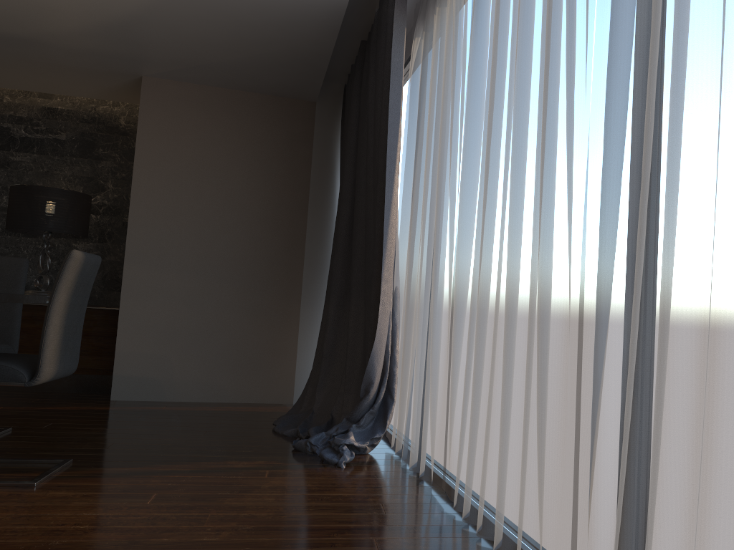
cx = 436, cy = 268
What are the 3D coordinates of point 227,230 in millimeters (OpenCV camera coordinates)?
(-1662, -301, 5021)

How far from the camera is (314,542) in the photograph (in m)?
2.11

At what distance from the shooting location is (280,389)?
200 inches

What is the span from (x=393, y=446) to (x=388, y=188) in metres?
1.44

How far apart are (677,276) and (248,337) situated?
4.24m

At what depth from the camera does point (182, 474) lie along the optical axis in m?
2.83

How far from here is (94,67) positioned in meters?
4.79

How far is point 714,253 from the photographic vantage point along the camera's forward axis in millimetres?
1233

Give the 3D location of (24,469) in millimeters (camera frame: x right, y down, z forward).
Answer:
(-1802, 879, 2759)

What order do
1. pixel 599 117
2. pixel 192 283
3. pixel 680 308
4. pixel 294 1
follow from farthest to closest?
pixel 192 283
pixel 294 1
pixel 599 117
pixel 680 308

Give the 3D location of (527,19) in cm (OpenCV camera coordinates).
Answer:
(31, -86, 217)

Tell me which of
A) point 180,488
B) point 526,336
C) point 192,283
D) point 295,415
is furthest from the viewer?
point 192,283

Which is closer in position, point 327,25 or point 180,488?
point 180,488

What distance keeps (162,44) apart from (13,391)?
2898mm

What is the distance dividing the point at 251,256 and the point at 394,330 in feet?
6.44

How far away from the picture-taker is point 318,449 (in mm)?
3356

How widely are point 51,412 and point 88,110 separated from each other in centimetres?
295

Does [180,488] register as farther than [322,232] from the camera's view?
No

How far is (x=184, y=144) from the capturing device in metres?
4.96

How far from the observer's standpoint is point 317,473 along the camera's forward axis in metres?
2.99

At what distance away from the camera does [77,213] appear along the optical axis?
17.1 feet

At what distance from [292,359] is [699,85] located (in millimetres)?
4299

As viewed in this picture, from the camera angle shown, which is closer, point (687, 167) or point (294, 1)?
point (687, 167)
